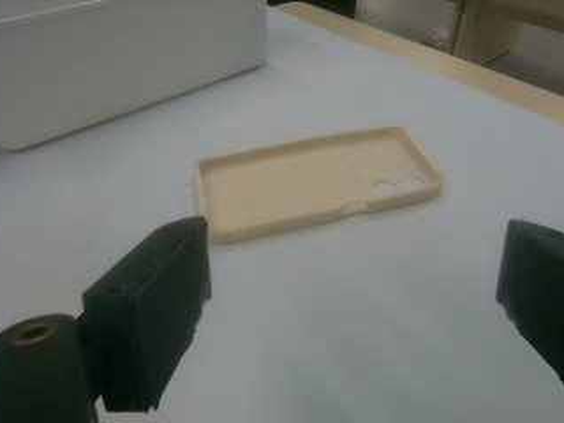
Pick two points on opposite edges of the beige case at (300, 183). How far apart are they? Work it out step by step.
Physical size ≈ 16.7 cm
Edge pixels: (200, 204), (426, 158)
Size in pixels = √((426 − 200)² + (204 − 158)²) = 231 px
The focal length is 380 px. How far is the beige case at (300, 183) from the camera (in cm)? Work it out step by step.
Distance = focal length × physical size / size in pixels = 380 × 16.7 / 231 = 27.5 cm
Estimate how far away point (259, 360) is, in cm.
18.7
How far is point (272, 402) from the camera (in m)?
0.173
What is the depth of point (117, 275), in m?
0.069
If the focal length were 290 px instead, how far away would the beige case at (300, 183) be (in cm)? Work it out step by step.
Distance = focal length × physical size / size in pixels = 290 × 16.7 / 231 = 21.0 cm
